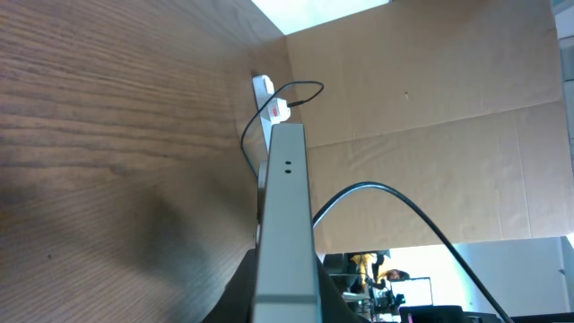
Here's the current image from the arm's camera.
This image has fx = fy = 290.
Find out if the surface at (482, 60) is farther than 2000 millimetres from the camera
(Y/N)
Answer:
N
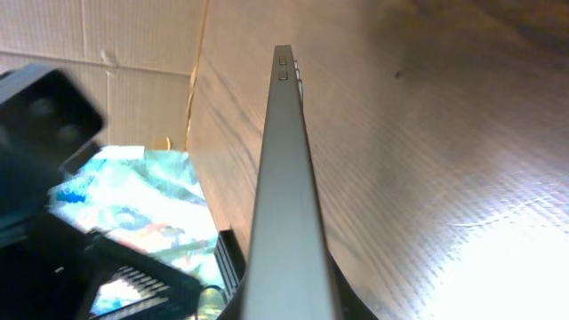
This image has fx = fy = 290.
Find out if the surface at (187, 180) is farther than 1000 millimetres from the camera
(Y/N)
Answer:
N
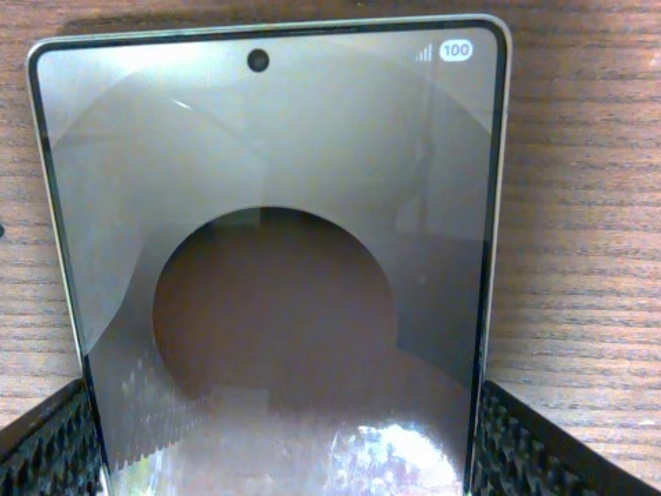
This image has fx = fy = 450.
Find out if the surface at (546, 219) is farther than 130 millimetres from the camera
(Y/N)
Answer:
N
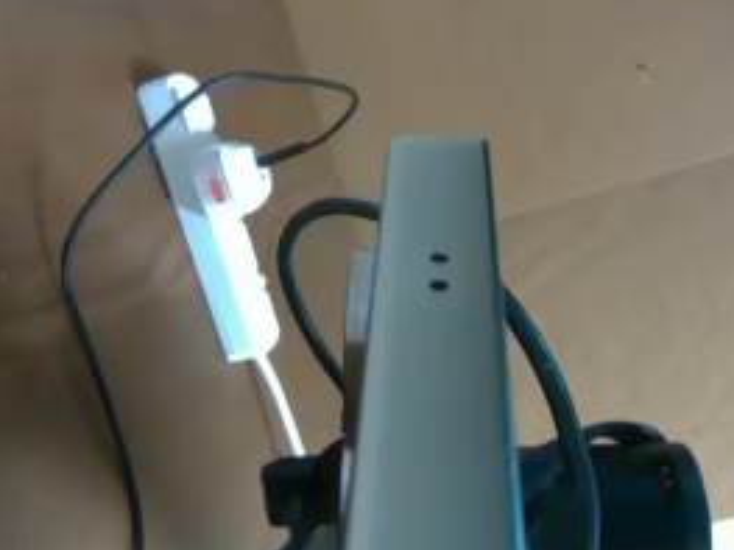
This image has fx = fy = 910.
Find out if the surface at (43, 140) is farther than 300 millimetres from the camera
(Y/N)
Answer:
Y
